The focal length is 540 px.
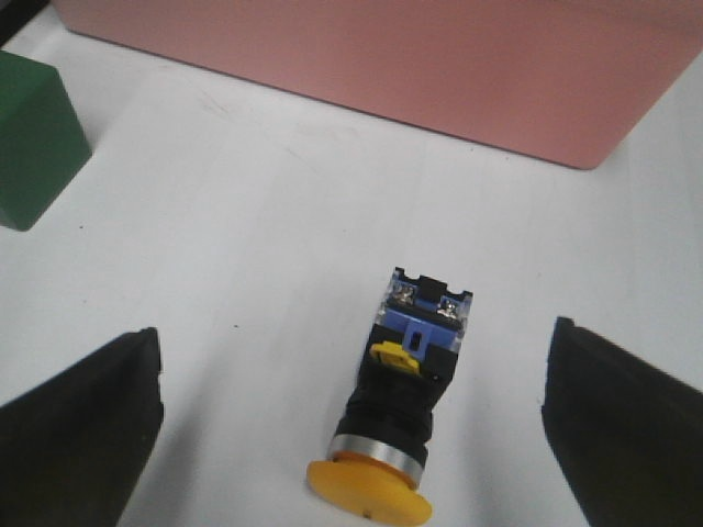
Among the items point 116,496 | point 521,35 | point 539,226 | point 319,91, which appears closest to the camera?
point 116,496

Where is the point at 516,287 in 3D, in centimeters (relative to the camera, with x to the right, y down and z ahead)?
(7.0, 1.9, 23.1)

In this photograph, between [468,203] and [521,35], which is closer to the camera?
[521,35]

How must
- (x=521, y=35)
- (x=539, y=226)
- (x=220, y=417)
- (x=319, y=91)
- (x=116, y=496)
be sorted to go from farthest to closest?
1. (x=319, y=91)
2. (x=539, y=226)
3. (x=521, y=35)
4. (x=220, y=417)
5. (x=116, y=496)

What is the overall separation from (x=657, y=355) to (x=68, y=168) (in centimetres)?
25.3

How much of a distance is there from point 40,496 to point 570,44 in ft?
0.708

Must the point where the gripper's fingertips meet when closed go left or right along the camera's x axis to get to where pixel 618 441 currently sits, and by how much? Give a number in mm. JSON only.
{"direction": "right", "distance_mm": 45}

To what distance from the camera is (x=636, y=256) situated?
0.805 feet

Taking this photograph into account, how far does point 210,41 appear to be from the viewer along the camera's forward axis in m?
0.268

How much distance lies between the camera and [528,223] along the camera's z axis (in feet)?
0.818

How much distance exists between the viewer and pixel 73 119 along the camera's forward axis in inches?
8.60

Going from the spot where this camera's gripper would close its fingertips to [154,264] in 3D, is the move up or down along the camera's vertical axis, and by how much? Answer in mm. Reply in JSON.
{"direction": "up", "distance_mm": 24}

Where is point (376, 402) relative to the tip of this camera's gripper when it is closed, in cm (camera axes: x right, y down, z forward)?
(0.8, 1.4, 4.3)

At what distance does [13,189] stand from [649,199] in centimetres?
27.5

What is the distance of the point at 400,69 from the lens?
24.4 cm

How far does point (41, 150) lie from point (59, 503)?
0.166 meters

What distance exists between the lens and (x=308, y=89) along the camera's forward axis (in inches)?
10.74

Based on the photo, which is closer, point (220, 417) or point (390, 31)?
point (220, 417)

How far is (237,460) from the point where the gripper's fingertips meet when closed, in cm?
8.5

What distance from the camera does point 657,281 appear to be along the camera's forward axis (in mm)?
240

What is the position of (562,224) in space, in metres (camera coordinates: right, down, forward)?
(0.097, -0.008, 0.250)

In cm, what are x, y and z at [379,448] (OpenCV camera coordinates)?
(0.8, 5.8, 15.1)

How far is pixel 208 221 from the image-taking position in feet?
0.763

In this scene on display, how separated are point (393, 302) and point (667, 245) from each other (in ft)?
0.495

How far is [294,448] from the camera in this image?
0.611 feet

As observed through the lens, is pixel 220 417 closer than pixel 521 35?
Yes

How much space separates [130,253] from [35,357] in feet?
0.165
